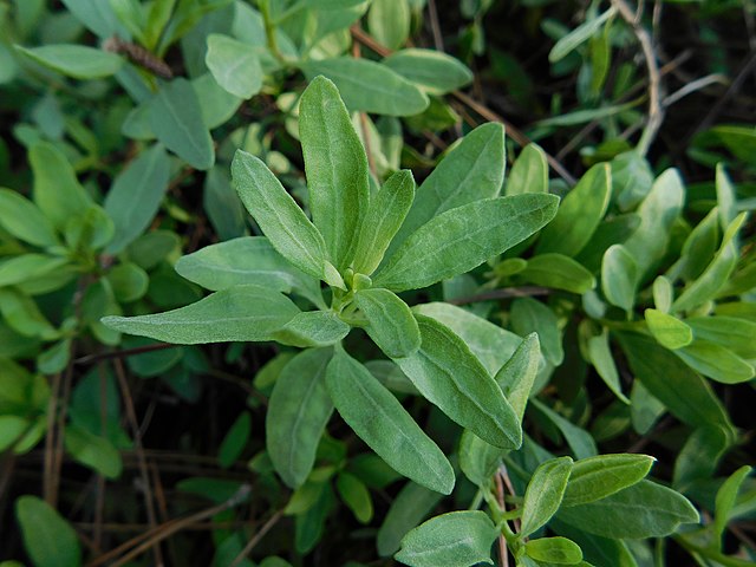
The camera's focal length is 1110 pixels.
the rosette of leaves at 358,289 range from camera: 264 mm
deeper object, the spot at 434,356 vs the spot at 597,327: The spot at 597,327
the elongated leaf at 214,317 depth from viewpoint: 257 mm
true distance the elongated leaf at 214,317 to the rosette of leaves at 358,289: 35 mm
the spot at 522,220 depth from viewpoint: 251 mm
the spot at 396,434 depth value: 261 mm
